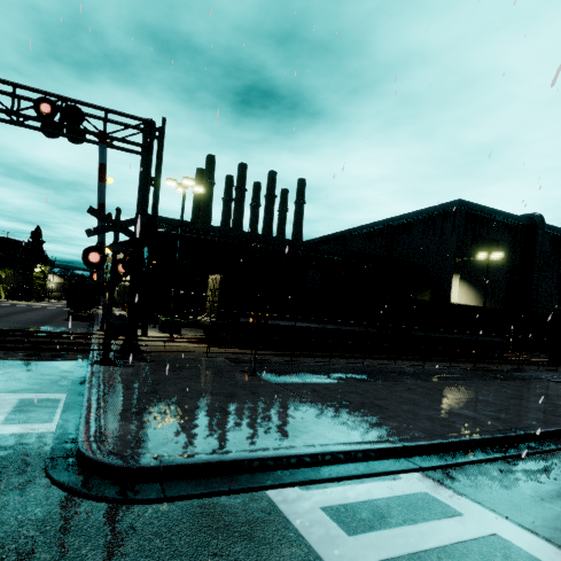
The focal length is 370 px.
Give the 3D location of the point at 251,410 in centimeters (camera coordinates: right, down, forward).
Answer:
(-65, 290, 784)

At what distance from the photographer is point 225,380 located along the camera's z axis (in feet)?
35.6

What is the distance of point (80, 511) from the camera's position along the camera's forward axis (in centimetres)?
381

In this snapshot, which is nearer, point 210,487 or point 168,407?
point 210,487

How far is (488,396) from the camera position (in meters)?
12.6

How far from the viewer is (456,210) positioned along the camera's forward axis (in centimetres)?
4146

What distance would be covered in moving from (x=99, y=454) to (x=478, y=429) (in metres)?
7.77

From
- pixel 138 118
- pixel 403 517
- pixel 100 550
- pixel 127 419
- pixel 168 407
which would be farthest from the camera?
pixel 138 118

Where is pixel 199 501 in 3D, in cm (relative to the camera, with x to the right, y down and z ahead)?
(-103, 280, 431)

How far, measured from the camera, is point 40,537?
10.8 ft

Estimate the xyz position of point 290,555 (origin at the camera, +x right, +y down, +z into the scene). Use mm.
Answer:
(101, 2823, 3519)

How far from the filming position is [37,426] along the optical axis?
6178 mm

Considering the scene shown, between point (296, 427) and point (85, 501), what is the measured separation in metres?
3.97

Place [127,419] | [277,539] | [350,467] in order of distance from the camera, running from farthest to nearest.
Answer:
1. [127,419]
2. [350,467]
3. [277,539]

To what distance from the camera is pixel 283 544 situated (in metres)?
3.69

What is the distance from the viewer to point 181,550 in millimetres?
3384

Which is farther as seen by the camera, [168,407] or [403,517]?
[168,407]

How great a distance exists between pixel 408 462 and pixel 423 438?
91cm

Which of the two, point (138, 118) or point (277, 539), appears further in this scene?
point (138, 118)

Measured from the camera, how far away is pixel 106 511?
3.87m

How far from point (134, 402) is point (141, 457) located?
298 centimetres

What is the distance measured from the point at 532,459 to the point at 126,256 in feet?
38.7

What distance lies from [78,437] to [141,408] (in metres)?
1.87
